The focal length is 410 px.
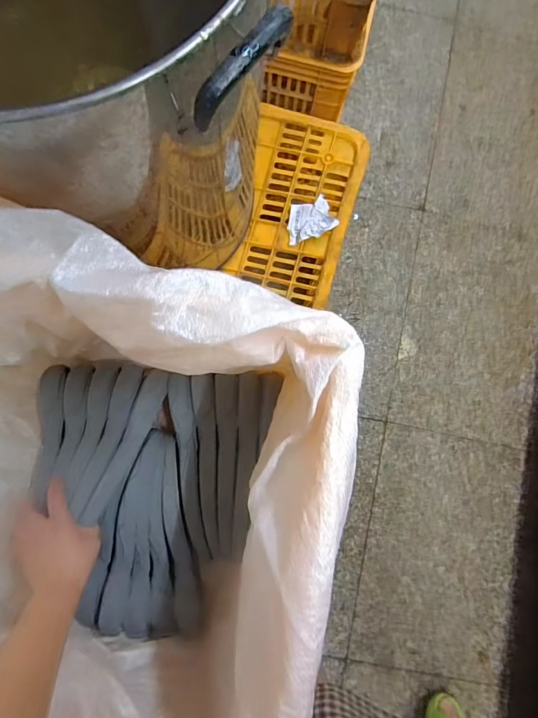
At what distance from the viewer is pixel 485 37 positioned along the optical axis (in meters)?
1.315

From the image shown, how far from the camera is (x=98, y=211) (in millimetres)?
410

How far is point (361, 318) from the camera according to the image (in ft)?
3.738

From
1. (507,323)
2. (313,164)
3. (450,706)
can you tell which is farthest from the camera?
(507,323)

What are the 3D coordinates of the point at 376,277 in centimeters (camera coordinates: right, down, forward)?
(30.2, -22.9, 116.2)

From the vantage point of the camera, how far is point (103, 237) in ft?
1.032

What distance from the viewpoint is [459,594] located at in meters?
1.091

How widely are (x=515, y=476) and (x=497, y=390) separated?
235 mm

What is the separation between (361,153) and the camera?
76.4 centimetres

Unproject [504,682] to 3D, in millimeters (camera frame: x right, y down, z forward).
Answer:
(614, 843, 1076)

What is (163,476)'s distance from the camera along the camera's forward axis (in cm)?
58.5

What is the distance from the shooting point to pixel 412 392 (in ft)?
3.701

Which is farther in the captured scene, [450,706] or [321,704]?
[450,706]

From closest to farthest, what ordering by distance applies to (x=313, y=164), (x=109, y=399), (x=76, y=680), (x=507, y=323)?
(x=76, y=680), (x=109, y=399), (x=313, y=164), (x=507, y=323)

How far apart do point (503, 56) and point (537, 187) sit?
454mm

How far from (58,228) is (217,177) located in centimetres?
30.6

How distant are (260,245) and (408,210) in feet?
2.090

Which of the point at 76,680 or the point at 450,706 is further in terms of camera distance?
the point at 450,706

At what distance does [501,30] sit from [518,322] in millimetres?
955

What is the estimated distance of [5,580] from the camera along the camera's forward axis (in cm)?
56.3

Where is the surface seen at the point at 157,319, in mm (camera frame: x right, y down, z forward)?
(-82, -29, 302)

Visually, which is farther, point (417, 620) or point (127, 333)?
point (417, 620)

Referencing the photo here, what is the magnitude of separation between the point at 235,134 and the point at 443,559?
112.6cm
